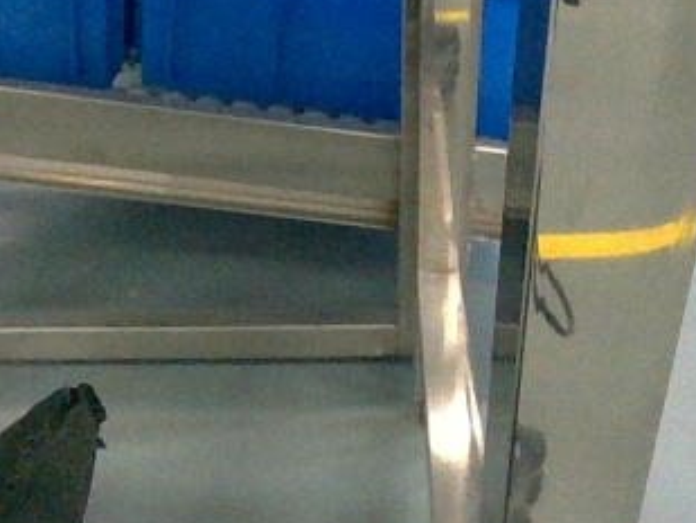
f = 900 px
Question: depth from camera for the steel rack post located at (x=629, y=100)
Answer in inches. Format: JSON
Answer: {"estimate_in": 6.9}

Question: Say the depth of point (x=138, y=125). Answer in inches. Format: JSON
Answer: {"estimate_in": 34.0}

Question: What depth would a depth sensor at the camera report for point (x=422, y=46)? Answer in inches. Format: JSON
Answer: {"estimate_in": 28.1}

Question: What's the distance to point (x=643, y=332) from the camera position? Answer in inches. Format: JSON
Answer: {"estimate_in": 8.1}

Question: What is the depth value of point (x=647, y=395)? Answer in inches. Format: JSON
Answer: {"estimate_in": 8.8}

